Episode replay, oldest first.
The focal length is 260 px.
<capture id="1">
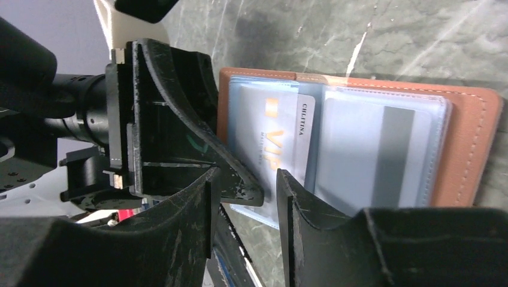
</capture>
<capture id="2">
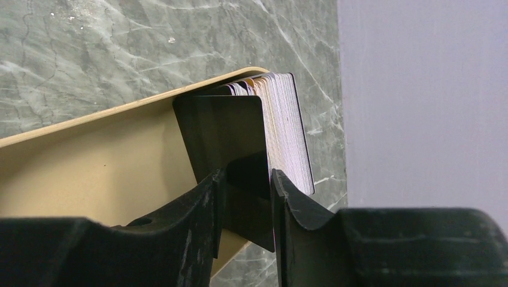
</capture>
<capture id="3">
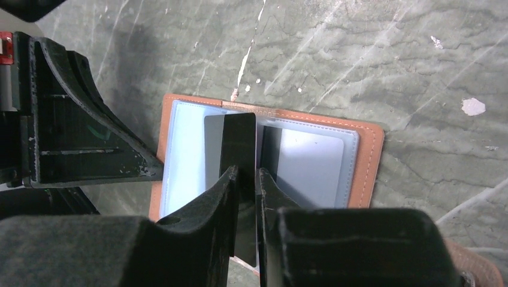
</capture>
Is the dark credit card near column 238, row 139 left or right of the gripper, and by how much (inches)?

left by 0.2 in

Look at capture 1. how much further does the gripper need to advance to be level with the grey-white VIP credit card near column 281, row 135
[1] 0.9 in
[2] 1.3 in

1

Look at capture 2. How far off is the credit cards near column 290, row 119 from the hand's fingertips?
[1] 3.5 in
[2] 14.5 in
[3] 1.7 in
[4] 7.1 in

3

